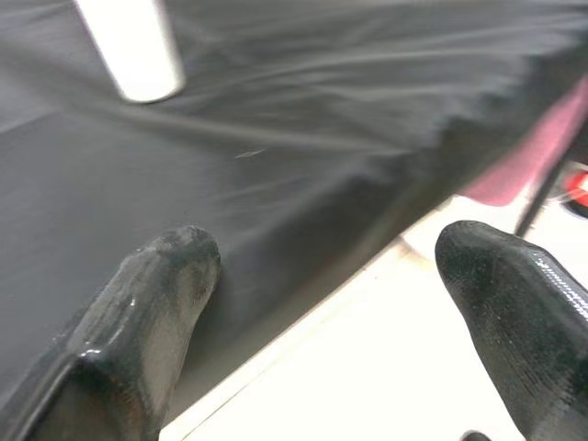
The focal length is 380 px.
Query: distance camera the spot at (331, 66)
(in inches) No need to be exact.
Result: 9 inches.
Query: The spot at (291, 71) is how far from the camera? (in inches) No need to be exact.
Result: 9 inches.
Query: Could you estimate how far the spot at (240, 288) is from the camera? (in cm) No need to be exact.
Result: 11 centimeters.
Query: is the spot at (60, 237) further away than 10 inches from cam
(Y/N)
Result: N.
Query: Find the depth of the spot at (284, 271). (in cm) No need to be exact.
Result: 12 centimeters.
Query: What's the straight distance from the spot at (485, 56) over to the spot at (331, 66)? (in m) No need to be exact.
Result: 0.10 meters.
